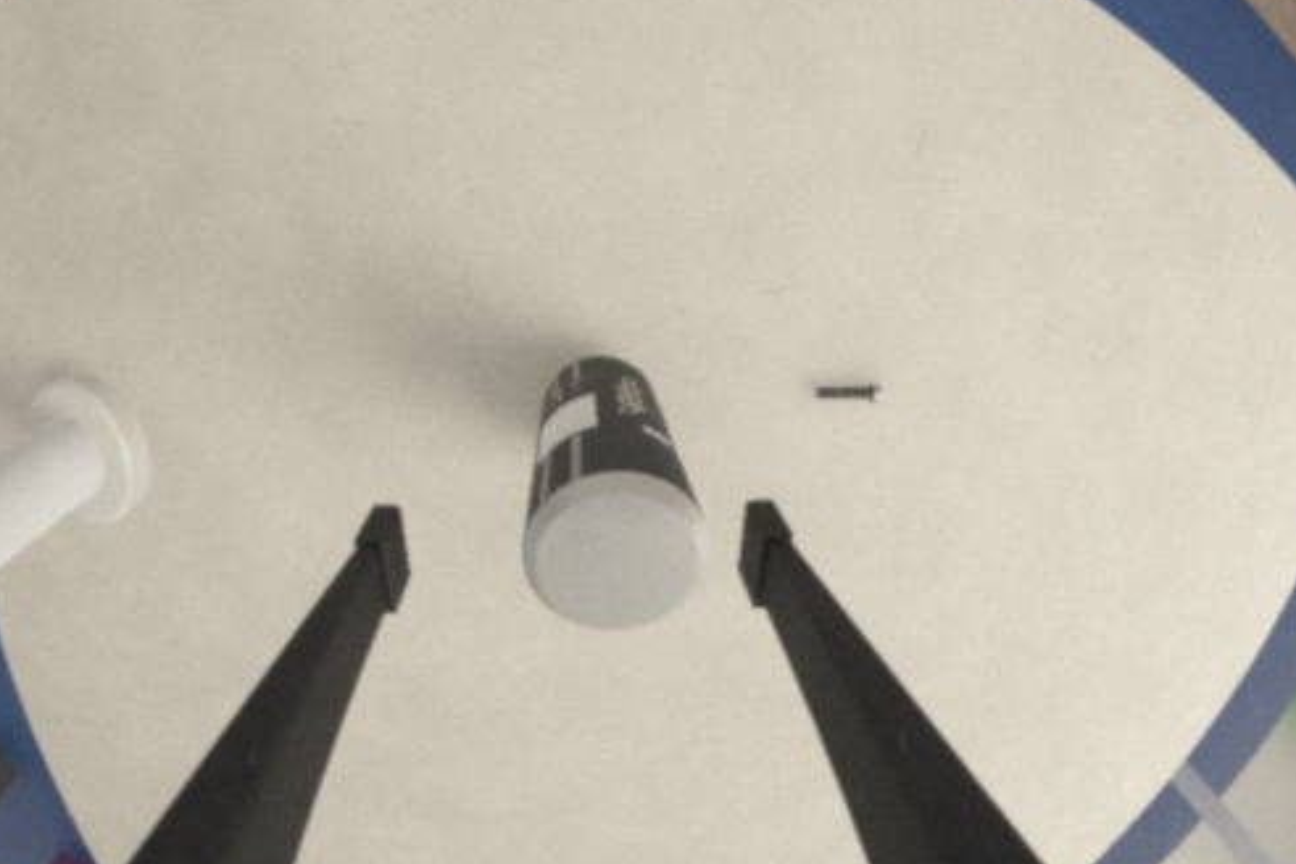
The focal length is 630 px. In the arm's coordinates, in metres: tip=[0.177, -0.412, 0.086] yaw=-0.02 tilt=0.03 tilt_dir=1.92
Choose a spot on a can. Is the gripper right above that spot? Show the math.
Can: pixel (609, 504)
Going straight down, the gripper lands at: (573, 500)
Offset right in the image ≈ 0.009 m
Offset up in the image ≈ -0.001 m
Image right, in the arm's axes = (cos(yaw), sin(yaw)) = (cos(-0.02), sin(-0.02)) = (1.000, -0.020)
Image up, in the arm's axes = (-sin(yaw), cos(yaw)) = (0.020, 1.000)
Move = offset right × image right + offset up × image up = 0.009 × (1.000, -0.020) + (-0.001) × (0.020, 1.000) = (0.009, -0.001) m
Target = tip + move = (0.177, -0.412) + (0.009, -0.001) = (0.186, -0.413) m
Distance to move = √(0.009² + (-0.001)²) = 0.009 m
Lined up (within 0.02 m)? 0.009 < 0.02, so yes
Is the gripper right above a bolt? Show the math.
Bolt: pixel (852, 393)
Going straight down, the gripper lands at: (573, 500)
Offset right in the image ≈ 0.135 m
Offset up in the image ≈ -0.013 m (measured parallel to the ground, though from here the point appears above the landing spot)
Image right, in the arm's axes = (cos(yaw), sin(yaw)) = (cos(-0.02), sin(-0.02)) = (1.000, -0.020)
Image up, in the arm's axes = (-sin(yaw), cos(yaw)) = (0.020, 1.000)
Move = offset right × image right + offset up × image up = 0.135 × (1.000, -0.020) + (-0.013) × (0.020, 1.000) = (0.135, -0.016) m
Target = tip + move = (0.177, -0.412) + (0.135, -0.016) = (0.312, -0.428) m
Distance to move = √(0.135² + (-0.016)²) = 0.136 m
Lined up (within 0.02 m)? 0.136 ≥ 0.02, so no
